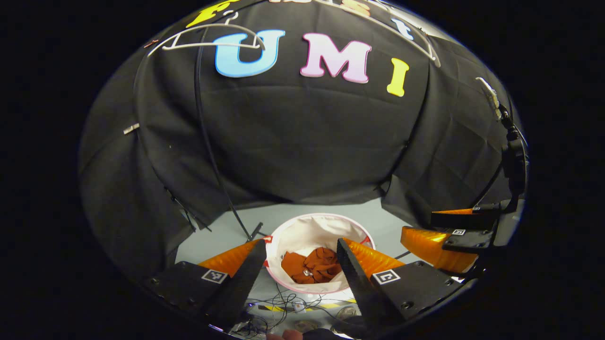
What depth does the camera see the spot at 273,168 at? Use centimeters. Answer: About 69.2 cm
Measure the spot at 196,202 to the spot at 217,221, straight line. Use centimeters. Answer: About 20.1 cm
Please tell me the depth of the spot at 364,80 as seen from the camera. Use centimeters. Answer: About 44.6 cm
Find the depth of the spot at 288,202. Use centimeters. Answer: About 90.8 cm
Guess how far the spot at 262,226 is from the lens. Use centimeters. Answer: About 81.6 cm
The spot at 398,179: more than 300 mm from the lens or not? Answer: Yes
